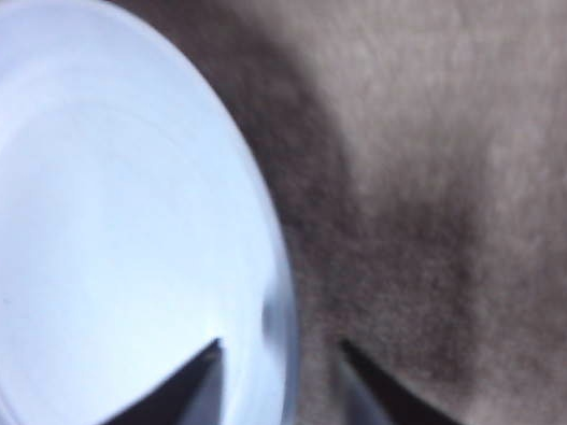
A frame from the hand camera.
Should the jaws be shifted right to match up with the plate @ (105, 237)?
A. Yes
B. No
B.
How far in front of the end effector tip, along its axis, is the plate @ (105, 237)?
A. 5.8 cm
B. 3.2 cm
A.
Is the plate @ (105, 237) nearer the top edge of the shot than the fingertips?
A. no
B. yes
B.
